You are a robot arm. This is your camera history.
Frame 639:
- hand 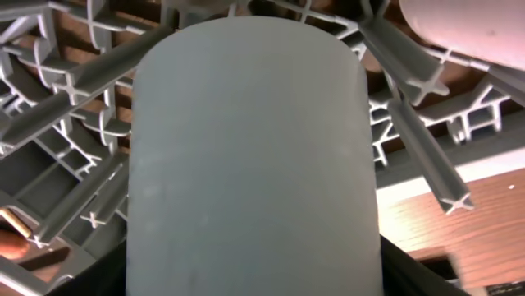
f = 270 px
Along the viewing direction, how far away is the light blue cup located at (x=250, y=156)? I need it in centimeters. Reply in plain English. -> The distance between the lens and the light blue cup located at (x=250, y=156) is 5.8 centimetres.
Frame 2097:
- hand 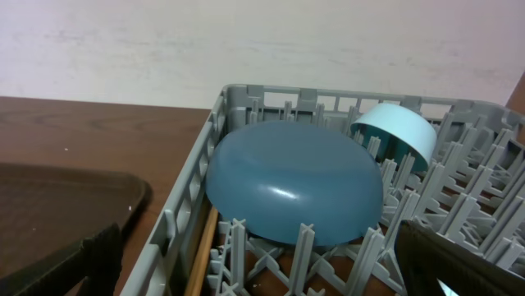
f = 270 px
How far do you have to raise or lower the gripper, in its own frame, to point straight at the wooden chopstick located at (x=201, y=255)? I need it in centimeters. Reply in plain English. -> From the hand camera's perspective, the wooden chopstick located at (x=201, y=255) is offset from the gripper centerline by 12.8 centimetres down.
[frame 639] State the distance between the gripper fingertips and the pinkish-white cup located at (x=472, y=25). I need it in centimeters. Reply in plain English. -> The gap from the gripper tips to the pinkish-white cup located at (x=472, y=25) is around 9.9 centimetres.
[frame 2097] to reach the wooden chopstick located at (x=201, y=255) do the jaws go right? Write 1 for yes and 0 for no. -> 0
